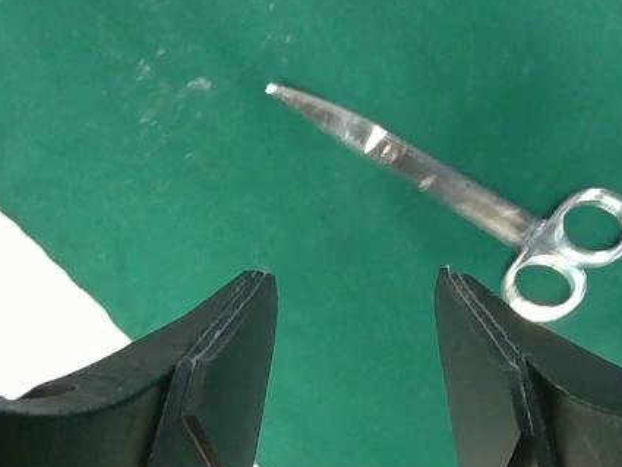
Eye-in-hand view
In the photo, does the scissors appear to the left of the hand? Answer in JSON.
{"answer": false}

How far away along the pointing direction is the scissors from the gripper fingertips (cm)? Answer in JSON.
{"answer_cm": 4.1}

